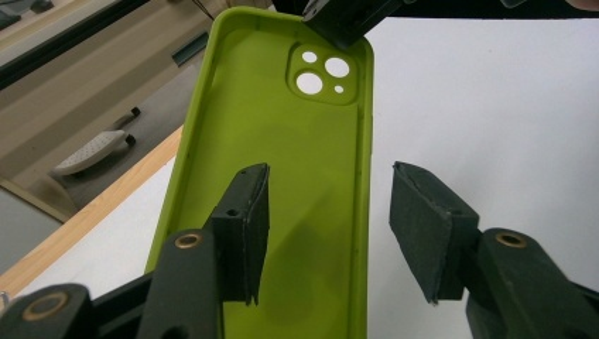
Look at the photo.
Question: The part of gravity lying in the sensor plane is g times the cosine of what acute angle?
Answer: 44 degrees

